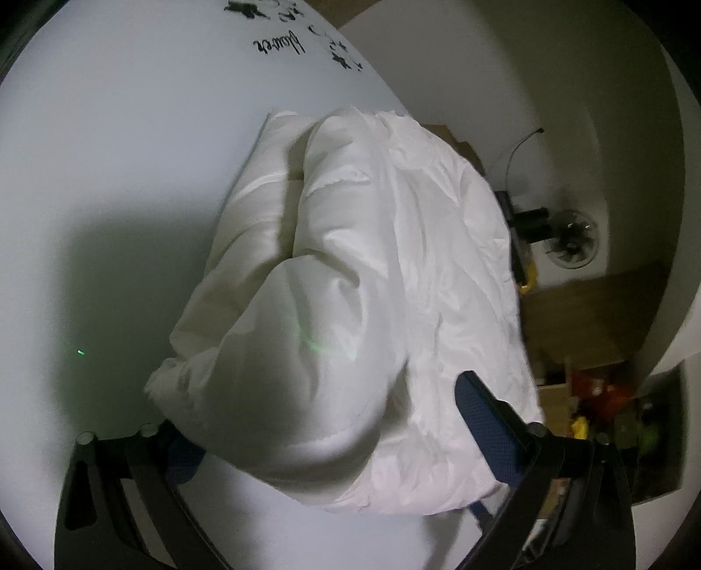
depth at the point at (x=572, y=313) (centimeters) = 181
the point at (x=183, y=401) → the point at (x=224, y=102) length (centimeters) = 17
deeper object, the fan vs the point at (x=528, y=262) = point at (x=528, y=262)
